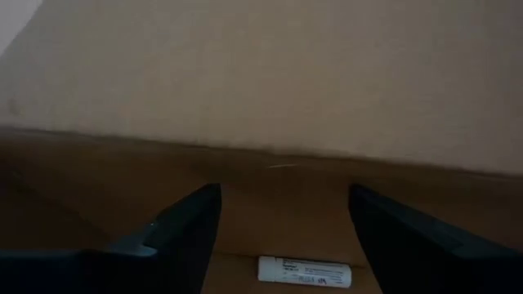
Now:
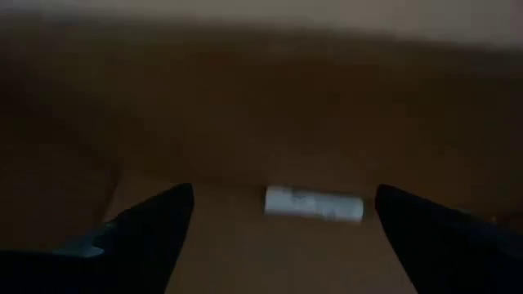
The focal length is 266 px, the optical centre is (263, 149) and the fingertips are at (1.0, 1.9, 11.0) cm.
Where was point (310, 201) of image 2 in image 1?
[300, 268]
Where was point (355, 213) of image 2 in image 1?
[344, 278]
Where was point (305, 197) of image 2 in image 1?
[295, 265]
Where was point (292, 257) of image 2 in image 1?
out of view
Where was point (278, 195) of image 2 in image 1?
[270, 264]
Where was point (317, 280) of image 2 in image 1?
out of view
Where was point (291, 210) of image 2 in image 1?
[283, 276]
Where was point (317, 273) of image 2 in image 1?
out of view
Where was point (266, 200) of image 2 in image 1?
[259, 268]
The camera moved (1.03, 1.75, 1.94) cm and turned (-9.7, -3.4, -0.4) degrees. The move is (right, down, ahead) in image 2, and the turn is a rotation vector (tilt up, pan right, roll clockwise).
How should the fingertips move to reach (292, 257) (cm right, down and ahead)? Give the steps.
Same point in image 1: out of view, so can't triangulate
Estimated depth ≈ 20.3 cm
Right of the camera = (x - centre x) × depth / focal length = (292 - 263) × 20.3 / 266 = 2.2 cm
Down from the camera = (y - centre y) × depth / focal length = (257 - 149) × 20.3 / 266 = 8.2 cm
From the fingertips = (right, down, depth) - fingertips = (2.2, 8.2, 20.3) - (1.0, 1.9, 11.0) = (1.2, 6.3, 9.3) cm
Between the fingers? no
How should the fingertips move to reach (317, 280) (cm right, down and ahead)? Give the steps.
Same point in image 1: out of view, so can't triangulate
Estimated depth ≈ 19.6 cm
Right of the camera = (x - centre x) × depth / focal length = (317 - 263) × 19.6 / 266 = 4.0 cm
Down from the camera = (y - centre y) × depth / focal length = (280 - 149) × 19.6 / 266 = 9.7 cm
From the fingertips = (right, down, depth) - fingertips = (4.0, 9.7, 19.6) - (1.0, 1.9, 11.0) = (3.0, 7.8, 8.6) cm
Between the fingers? no
